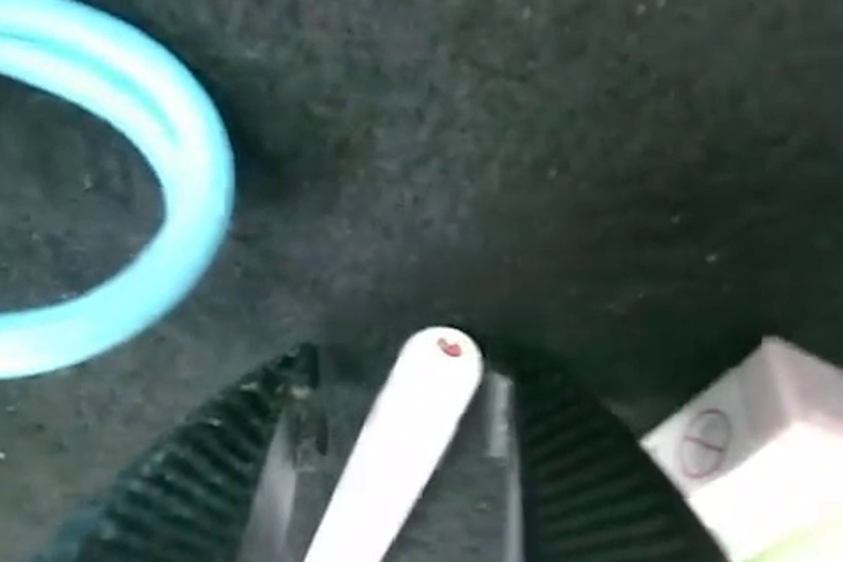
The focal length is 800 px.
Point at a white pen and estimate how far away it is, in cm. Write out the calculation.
Position in the image: (368, 511)
Opposite edges: (331, 500), (397, 533)
Span in the image = √((397 - 331)² + (533 - 500)²) = 74 px
Real span ≈ 1.4 cm
Distance from the camera = focal length × real span / span in the image = 800 × 1.4 / 74 = 15.1 cm
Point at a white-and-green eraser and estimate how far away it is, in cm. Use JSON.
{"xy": [783, 458], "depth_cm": 10.2}
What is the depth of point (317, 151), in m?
0.100
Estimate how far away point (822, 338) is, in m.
0.105
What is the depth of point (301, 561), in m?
0.163
